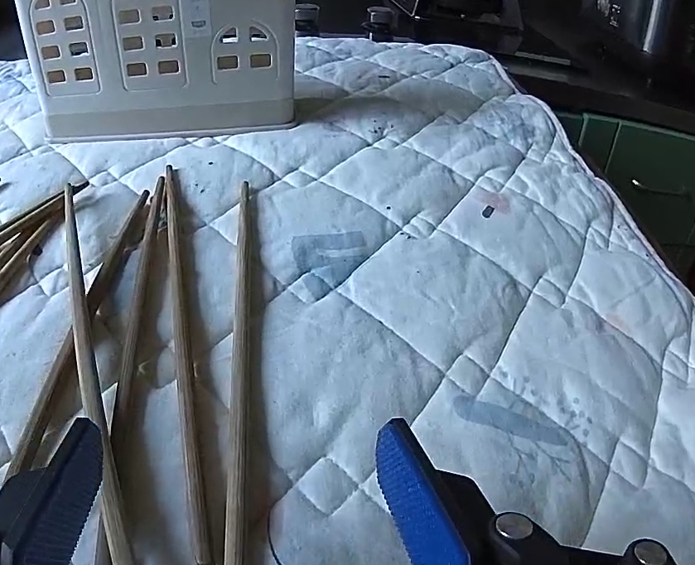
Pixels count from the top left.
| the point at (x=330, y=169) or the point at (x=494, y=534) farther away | The point at (x=330, y=169) |
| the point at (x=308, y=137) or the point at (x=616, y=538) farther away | The point at (x=308, y=137) |
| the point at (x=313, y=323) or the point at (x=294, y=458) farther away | The point at (x=313, y=323) |
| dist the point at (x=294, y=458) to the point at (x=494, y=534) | 10.4 cm |
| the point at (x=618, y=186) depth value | 72.0 cm |
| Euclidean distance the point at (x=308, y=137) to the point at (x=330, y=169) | 4.3 cm |
